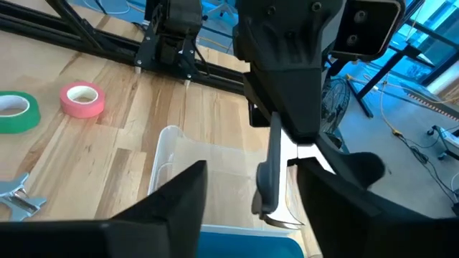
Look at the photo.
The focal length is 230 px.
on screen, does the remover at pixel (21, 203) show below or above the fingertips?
Below.
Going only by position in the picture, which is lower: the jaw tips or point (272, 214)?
Point (272, 214).
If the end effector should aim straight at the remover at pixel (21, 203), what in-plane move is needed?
Left: 25.2 centimetres, down: 11.5 centimetres.
